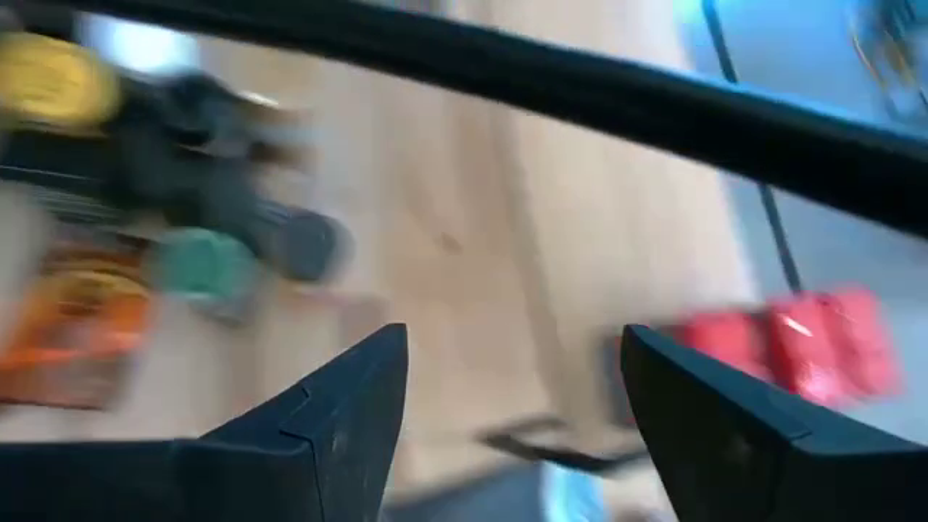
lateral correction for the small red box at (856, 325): right
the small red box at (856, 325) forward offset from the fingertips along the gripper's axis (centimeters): 15.9
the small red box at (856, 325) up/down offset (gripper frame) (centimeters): 8.1 down
